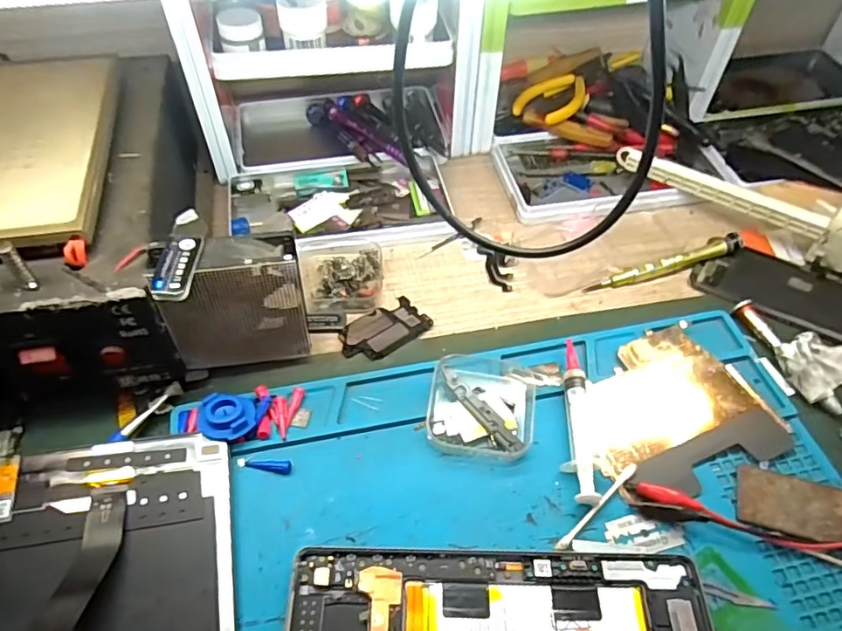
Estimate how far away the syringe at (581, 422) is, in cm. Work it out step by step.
Opposite edges: (570, 340), (588, 505)
Actual size ≈ 10.1 cm
Apparent size = √((588 − 570)² + (505 − 340)²) = 166 px
Focal length ≈ 560 px
Depth = focal length × actual size / apparent size = 560 × 10.1 / 166 = 34.1 cm
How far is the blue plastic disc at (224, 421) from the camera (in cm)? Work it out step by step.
Opposite edges: (196, 417), (259, 417)
Actual size ≈ 3.8 cm
Apparent size = 259 − 196 = 63 px
Depth = focal length × actual size / apparent size = 560 × 3.8 / 63 = 33.8 cm
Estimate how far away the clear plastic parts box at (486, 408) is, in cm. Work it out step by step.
Opposite edges: (427, 408), (534, 408)
Actual size ≈ 6.5 cm
Apparent size = 534 − 427 = 107 px
Depth = focal length × actual size / apparent size = 560 × 6.5 / 107 = 34.0 cm
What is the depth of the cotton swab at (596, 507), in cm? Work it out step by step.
Opposite edges: (636, 465), (558, 551)
Actual size ≈ 6.4 cm
Apparent size = √((636 − 558)² + (551 − 465)²) = 116 px
Depth = focal length × actual size / apparent size = 560 × 6.4 / 116 = 30.9 cm
